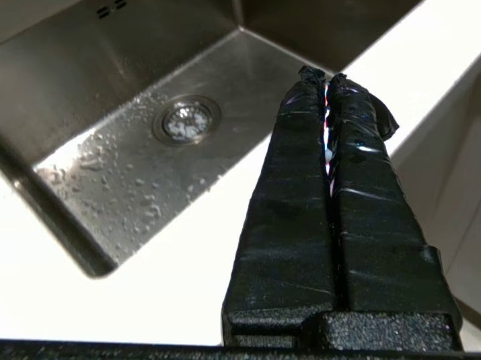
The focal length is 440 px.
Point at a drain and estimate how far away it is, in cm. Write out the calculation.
Position in the image: (188, 117)
Edges: (153, 120), (219, 120)
Size in the image = 219 - 153 = 66 px
Physical size ≈ 11.4 cm
Distance from the camera = focal length · physical size / size in the image = 440 · 11.4 / 66 = 76.0 cm
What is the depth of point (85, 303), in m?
0.316
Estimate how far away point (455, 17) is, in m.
0.519
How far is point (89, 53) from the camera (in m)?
0.683
